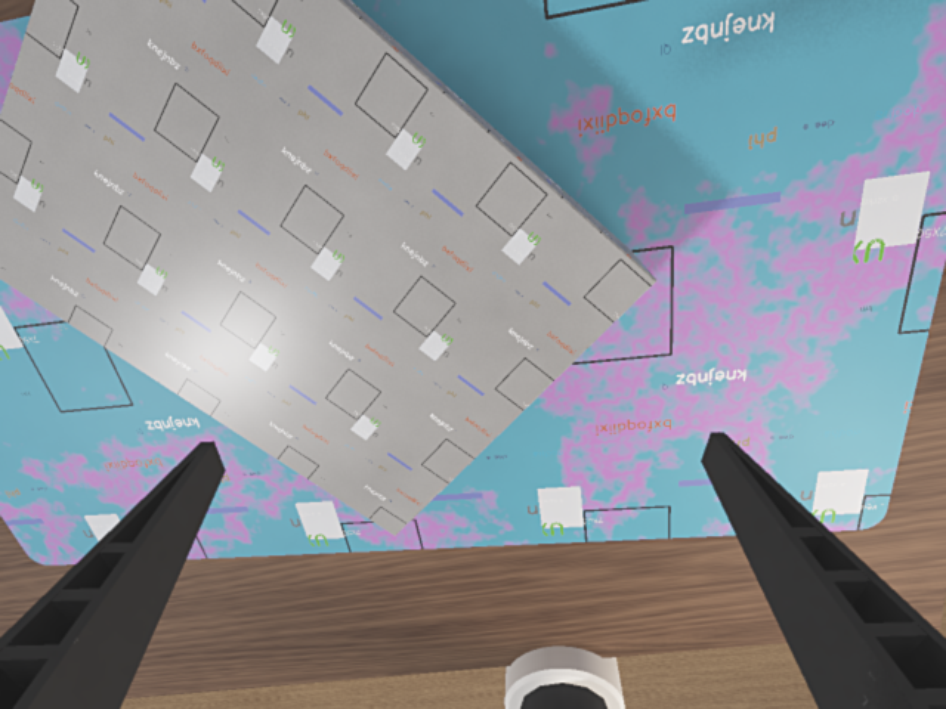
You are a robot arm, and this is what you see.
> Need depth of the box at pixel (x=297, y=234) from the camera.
0.207 m
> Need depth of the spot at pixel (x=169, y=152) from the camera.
0.198 m
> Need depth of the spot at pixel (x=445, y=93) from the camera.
0.181 m
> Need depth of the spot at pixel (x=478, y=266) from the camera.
0.206 m
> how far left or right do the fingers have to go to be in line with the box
0.068 m left
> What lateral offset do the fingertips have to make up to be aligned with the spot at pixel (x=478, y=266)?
0.007 m right
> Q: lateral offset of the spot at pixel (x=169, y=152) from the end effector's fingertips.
0.115 m left
